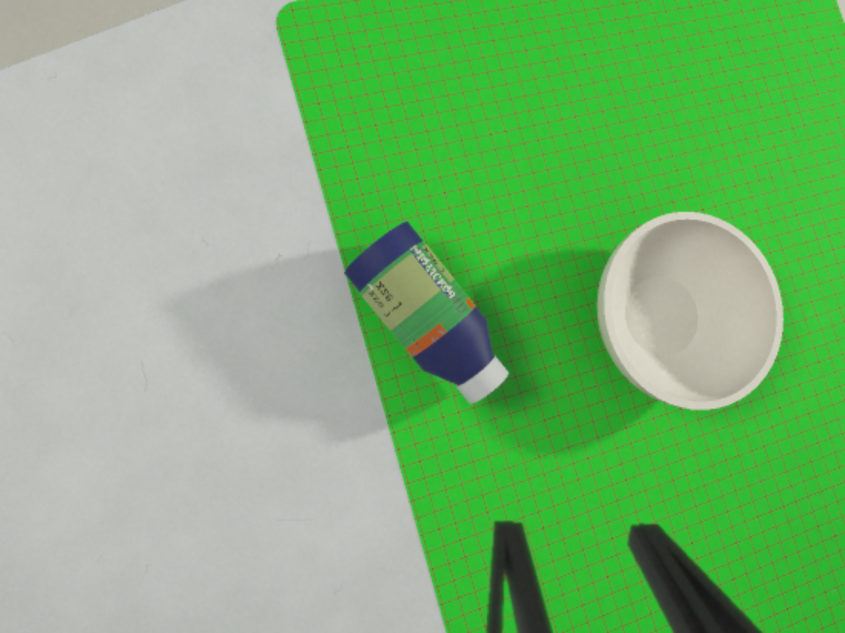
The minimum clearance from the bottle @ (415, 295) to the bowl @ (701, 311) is 65 millimeters.
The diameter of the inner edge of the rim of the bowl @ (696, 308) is 116 millimeters.
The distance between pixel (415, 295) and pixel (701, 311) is 216 millimeters.
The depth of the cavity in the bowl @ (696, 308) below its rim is 35 millimeters.
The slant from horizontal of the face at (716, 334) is 31°.
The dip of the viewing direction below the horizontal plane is 77°.
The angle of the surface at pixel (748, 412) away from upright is 90°.
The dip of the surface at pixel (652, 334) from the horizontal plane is 0°.
